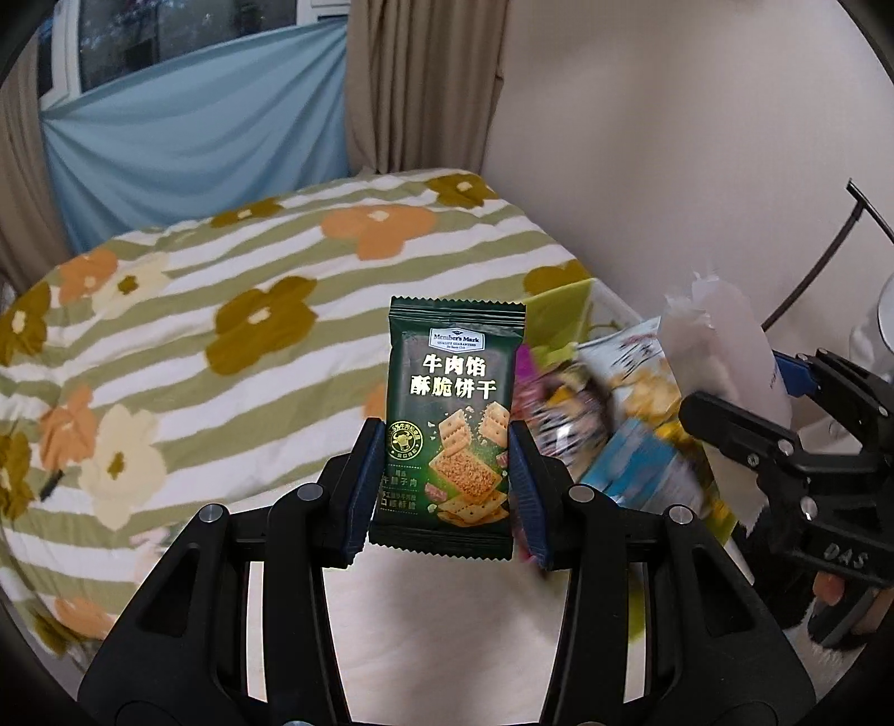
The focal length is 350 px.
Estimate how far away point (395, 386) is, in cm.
11.8
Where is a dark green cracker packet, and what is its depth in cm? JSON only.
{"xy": [452, 401], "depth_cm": 11.7}
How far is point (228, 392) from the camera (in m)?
0.604
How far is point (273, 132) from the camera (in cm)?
100.0
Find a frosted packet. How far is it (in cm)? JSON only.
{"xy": [721, 340], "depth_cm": 12.2}
